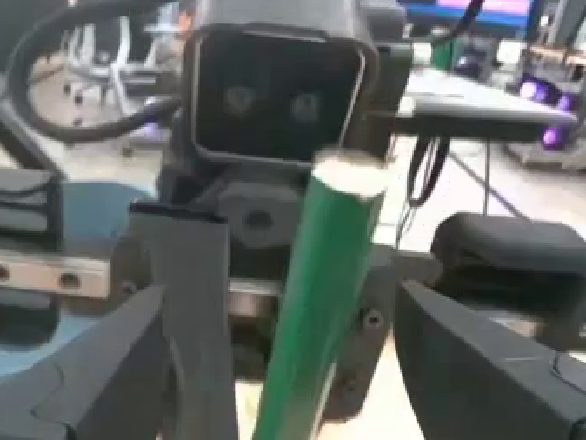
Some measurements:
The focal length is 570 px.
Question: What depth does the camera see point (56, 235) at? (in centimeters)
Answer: Approximately 16.2 cm.

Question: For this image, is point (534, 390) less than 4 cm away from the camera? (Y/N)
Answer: N.

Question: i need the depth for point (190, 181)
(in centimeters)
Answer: Approximately 16.0 cm.

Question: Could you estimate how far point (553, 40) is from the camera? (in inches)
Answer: Approximately 194.1 in.

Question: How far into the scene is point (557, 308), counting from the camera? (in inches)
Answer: Approximately 6.7 in.

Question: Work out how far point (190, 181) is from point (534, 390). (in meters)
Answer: Approximately 0.112 m.

